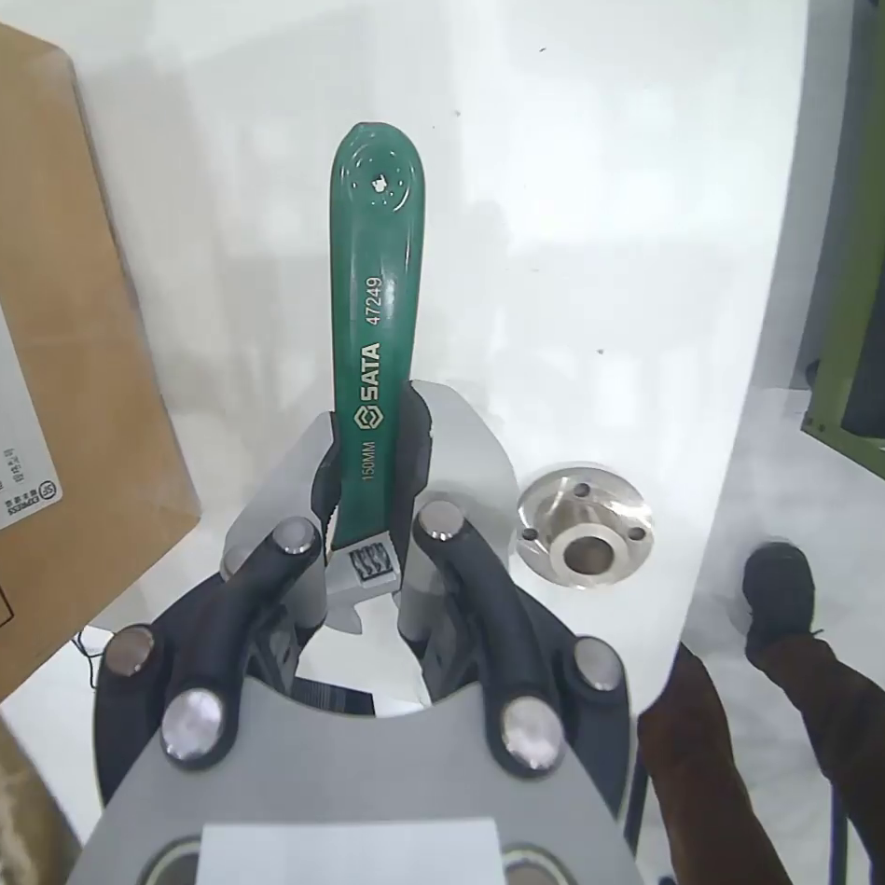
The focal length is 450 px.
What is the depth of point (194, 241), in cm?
19.6
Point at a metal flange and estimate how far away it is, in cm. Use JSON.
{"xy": [587, 531], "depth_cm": 17.3}
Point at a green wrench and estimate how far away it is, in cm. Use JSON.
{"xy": [376, 255], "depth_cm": 10.3}
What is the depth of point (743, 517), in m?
0.732
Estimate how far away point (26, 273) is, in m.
0.162
